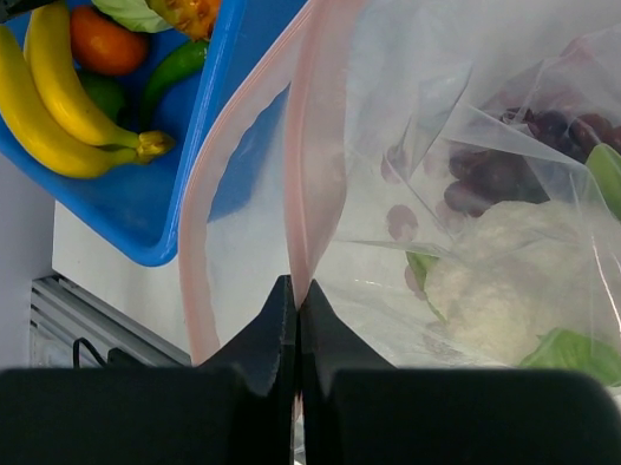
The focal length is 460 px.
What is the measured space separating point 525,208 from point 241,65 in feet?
0.702

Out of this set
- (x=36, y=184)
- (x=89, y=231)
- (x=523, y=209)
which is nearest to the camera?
(x=523, y=209)

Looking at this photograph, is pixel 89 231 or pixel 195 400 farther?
pixel 89 231

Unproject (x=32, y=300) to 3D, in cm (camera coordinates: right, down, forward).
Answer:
(-44.4, 10.8, 72.7)

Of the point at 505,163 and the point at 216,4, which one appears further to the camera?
the point at 216,4

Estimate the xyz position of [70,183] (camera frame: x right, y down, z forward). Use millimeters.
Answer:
(-228, -47, 433)

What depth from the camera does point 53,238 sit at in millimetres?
722

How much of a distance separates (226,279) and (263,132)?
0.163 metres

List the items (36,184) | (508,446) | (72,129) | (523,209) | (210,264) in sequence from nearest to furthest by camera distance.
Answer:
(508,446), (523,209), (72,129), (210,264), (36,184)

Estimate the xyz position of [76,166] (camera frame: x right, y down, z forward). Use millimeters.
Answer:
(-220, -61, 427)

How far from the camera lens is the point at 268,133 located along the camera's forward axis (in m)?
0.434

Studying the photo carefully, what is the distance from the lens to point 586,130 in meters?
0.302

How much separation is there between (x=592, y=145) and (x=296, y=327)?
282mm

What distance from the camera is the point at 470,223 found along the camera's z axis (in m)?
0.306

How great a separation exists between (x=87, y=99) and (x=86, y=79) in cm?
5.6

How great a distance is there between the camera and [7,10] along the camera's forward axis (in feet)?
1.152

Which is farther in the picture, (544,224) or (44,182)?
(44,182)

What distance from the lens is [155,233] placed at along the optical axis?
38.7 cm

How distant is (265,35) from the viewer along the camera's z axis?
0.334 metres

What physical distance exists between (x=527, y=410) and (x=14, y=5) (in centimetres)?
44.3

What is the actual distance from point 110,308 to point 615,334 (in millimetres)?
575

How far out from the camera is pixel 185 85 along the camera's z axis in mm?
476

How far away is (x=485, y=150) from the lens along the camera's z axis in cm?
32.0
